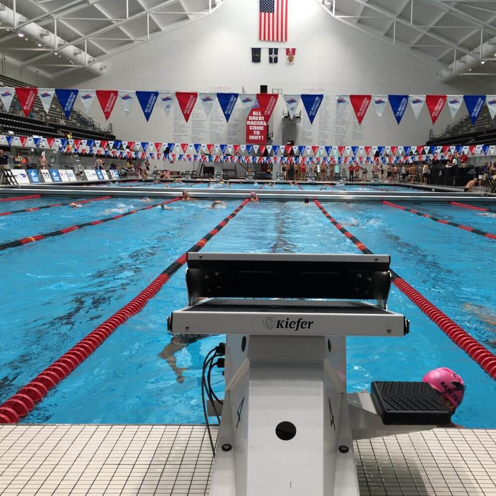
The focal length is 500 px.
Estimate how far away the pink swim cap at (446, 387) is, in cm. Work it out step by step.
Edges: (427, 372), (462, 401)
Actual span ≈ 18.7 cm
Apparent span = √((462 - 427)² + (401 - 372)²) = 45 px
Depth = focal length × actual span / apparent span = 500 × 18.7 / 45 = 207.8 cm
